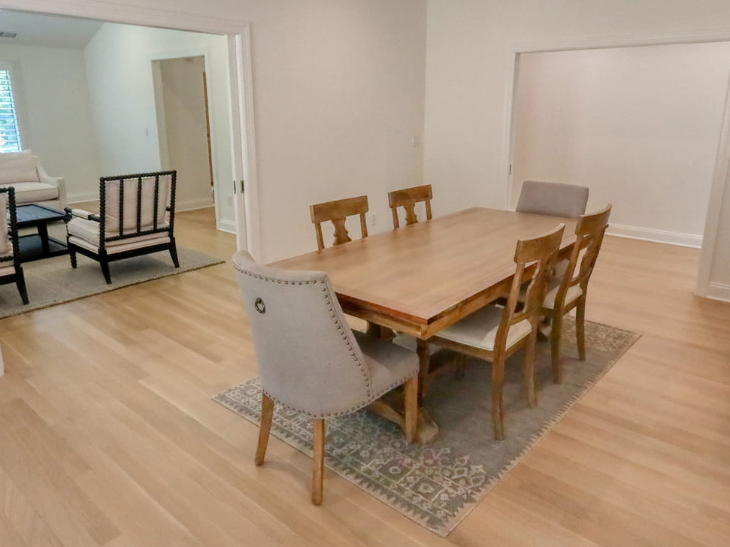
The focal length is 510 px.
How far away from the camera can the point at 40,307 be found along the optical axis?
378 centimetres

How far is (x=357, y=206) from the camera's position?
287cm

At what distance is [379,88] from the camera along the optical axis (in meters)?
4.54

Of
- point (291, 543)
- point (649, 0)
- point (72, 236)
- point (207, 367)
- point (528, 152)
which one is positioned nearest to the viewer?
point (291, 543)

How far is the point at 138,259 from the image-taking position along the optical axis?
501cm

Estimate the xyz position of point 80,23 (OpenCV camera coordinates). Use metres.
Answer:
(-3.57, -3.16, 6.38)

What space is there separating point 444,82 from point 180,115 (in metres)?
3.64

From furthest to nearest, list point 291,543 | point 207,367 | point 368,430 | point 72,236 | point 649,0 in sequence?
point 72,236, point 649,0, point 207,367, point 368,430, point 291,543

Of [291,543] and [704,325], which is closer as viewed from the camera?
[291,543]

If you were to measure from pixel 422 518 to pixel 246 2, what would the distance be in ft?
10.9

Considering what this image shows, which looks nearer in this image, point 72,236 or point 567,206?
point 567,206

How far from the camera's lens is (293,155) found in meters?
4.00

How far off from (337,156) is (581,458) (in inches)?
120

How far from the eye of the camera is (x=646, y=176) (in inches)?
207

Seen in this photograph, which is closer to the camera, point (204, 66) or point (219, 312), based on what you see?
point (219, 312)

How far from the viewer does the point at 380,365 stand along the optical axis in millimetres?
2010

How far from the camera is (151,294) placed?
4.07 m

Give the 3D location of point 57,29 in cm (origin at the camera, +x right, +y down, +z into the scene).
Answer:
(-390, -312, 647)

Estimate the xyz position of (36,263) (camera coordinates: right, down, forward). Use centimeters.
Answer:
(-300, -11, 481)

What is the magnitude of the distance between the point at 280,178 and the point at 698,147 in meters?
4.13

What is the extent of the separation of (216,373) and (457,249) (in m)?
1.49

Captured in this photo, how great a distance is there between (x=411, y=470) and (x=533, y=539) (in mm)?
523

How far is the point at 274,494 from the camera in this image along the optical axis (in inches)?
79.1
